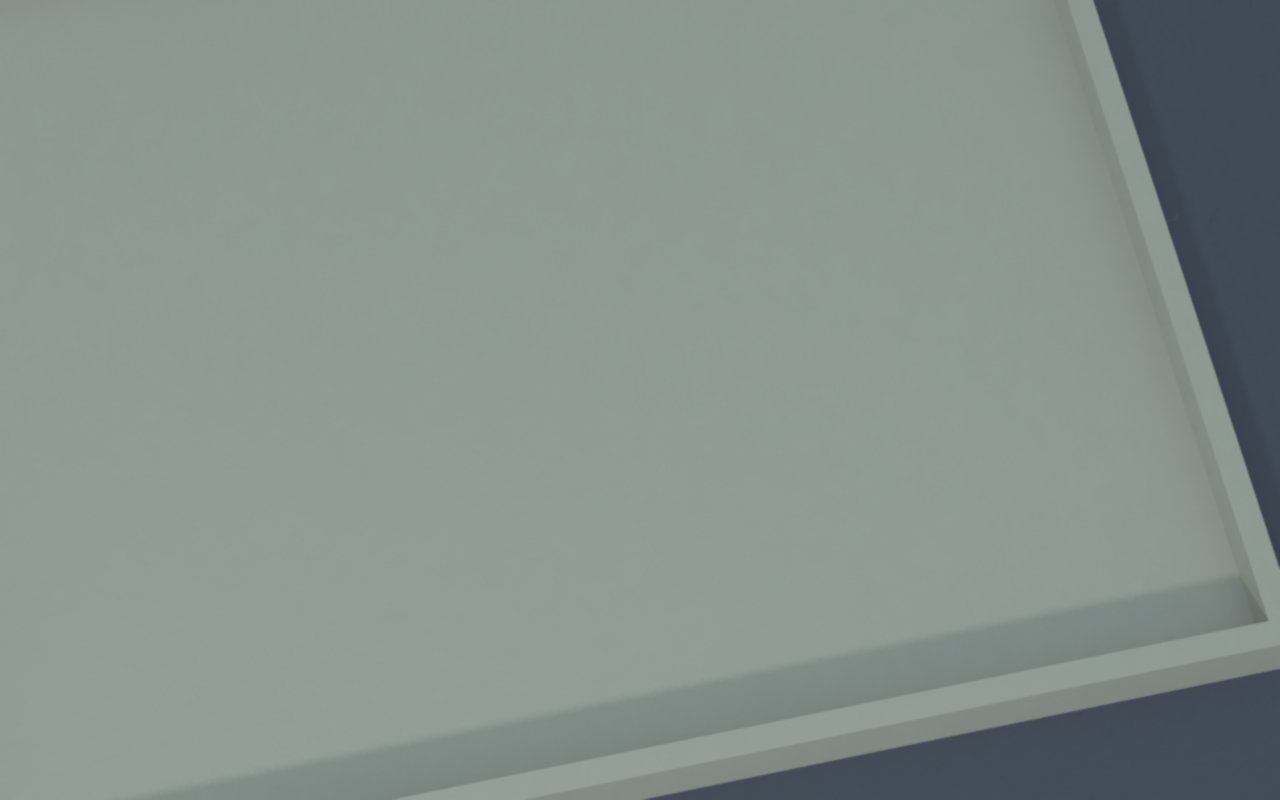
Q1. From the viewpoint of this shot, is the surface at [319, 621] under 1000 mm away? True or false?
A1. true

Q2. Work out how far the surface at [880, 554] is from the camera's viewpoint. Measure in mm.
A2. 789

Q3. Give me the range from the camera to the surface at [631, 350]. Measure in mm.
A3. 805

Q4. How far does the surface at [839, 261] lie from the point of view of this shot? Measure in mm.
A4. 815

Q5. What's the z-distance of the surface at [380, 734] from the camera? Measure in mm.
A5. 769

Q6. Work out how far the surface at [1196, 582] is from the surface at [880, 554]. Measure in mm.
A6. 57

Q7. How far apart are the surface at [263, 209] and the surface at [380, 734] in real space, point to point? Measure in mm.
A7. 107

